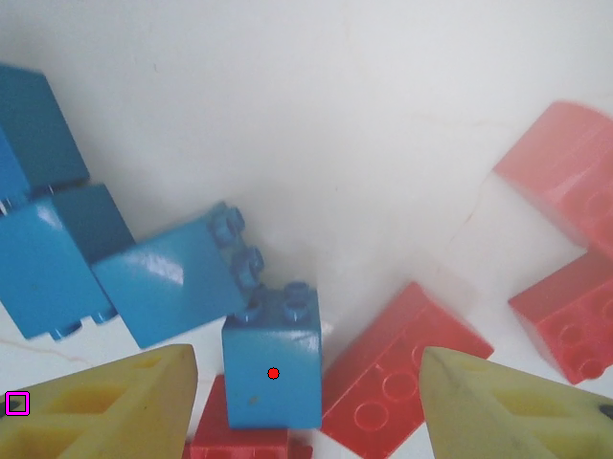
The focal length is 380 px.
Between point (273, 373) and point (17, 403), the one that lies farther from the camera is point (273, 373).
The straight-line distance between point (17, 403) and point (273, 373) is 2.8in.
